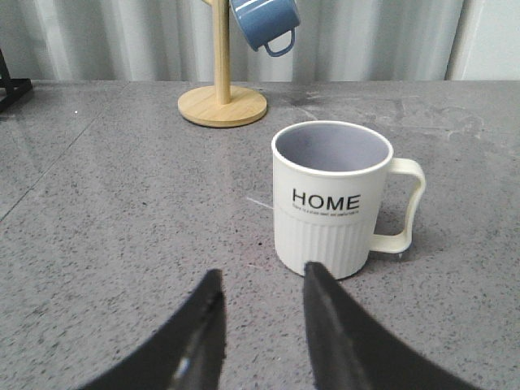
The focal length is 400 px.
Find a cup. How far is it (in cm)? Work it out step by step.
Location: (331, 166)
Edges: (347, 122), (351, 273)
Apparent size = √((351 − 347)² + (273 − 122)²) = 151 px
Actual size ≈ 11.5 cm
Distance from the camera = focal length × actual size ÷ apparent size = 400 × 11.5 ÷ 151 = 30.5 cm
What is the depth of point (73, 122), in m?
0.543
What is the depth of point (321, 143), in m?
0.320
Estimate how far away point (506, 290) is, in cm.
29.7
